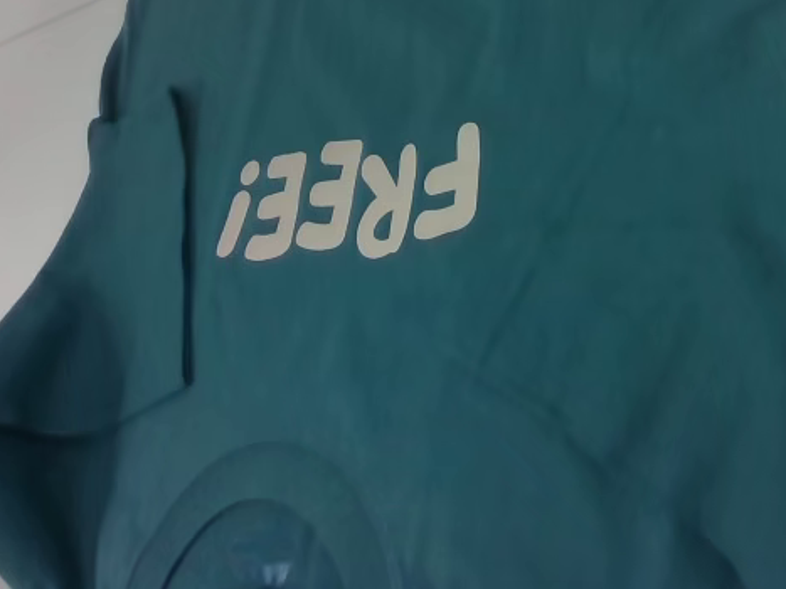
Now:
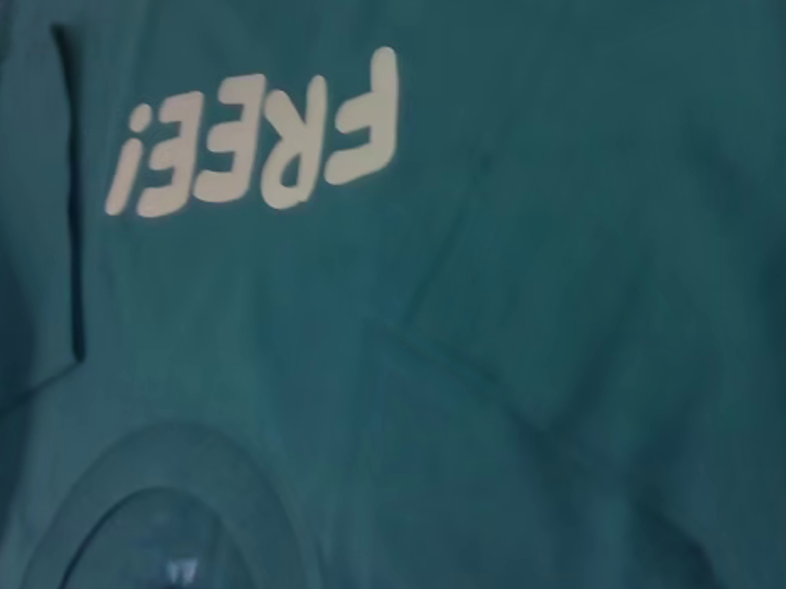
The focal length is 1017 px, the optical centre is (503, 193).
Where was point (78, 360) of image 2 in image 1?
[187, 384]
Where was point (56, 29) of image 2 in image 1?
[174, 92]
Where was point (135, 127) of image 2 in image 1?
[245, 180]
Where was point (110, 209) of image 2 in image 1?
[220, 252]
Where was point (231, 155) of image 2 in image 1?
[330, 209]
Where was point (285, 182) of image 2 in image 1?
[378, 235]
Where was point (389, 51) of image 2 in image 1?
[473, 126]
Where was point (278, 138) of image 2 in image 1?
[373, 197]
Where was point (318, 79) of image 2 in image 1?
[410, 147]
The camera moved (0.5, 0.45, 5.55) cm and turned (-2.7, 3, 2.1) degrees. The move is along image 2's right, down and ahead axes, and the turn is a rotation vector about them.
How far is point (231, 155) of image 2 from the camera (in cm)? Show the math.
In image 1: (330, 209)
Lens distortion: small
Corrected for the turn = (330, 209) rotated by (2.7, -3, -2.1) degrees = (274, 168)
Shift in x = 274 - 231 = 43 px
Pixels from centre = 274 - 503 = -229 px
Depth = (focal length × move right - pixels from centre × move ahead) / shift = (1017 × 0.5 - (-229) × 5.55) / 43 = (508.5 - (-1270.95)) / 43 = 1779.45 / 43 = 41.4 cm
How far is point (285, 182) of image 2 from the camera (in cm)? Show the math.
In image 1: (378, 235)
Lens distortion: small
Corrected for the turn = (378, 235) rotated by (2.7, -3, -2.1) degrees = (324, 193)
Shift in x = 324 - 285 = 39 px
Pixels from centre = 324 - 503 = -179 px
Depth = (focal length × move right - pixels from centre × move ahead) / shift = (1017 × 0.5 - (-179) × 5.55) / 39 = (508.5 - (-993.45)) / 39 = 1501.95 / 39 = 38.5 cm
